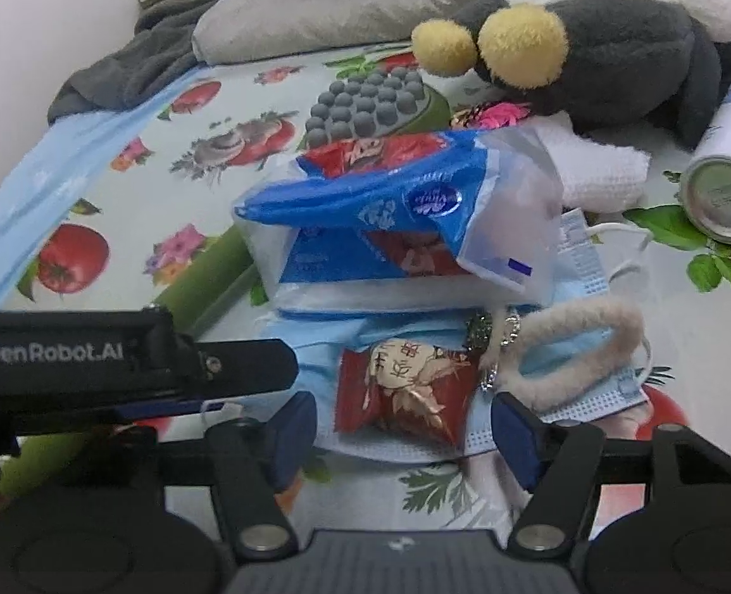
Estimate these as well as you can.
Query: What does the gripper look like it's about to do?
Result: Pick up the small red wrapped packet
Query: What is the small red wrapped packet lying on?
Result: A light blue face mask
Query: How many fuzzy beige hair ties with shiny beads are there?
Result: Just one
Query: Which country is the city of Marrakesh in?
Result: Marrakesh is in Morocco.
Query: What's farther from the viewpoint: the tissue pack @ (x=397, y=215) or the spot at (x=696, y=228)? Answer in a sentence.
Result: I'd go with the spot at (x=696, y=228).
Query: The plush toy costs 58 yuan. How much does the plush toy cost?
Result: 58 yuan
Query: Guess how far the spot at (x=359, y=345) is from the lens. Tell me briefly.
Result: 0.227 m.
